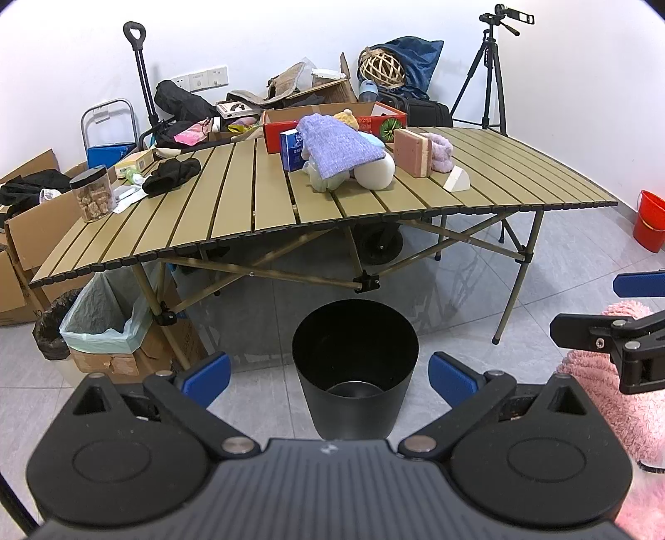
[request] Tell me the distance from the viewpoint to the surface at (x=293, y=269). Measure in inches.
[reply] Roughly 45 inches.
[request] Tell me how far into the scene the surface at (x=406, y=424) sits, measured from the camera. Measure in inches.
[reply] Roughly 26 inches.
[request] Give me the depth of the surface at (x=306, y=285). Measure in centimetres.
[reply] Roughly 106 centimetres.
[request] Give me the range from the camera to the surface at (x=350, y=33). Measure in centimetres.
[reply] Roughly 107 centimetres.
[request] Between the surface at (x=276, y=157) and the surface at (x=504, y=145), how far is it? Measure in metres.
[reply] Roughly 0.63 metres.
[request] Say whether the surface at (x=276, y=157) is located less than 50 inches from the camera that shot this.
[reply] Yep.
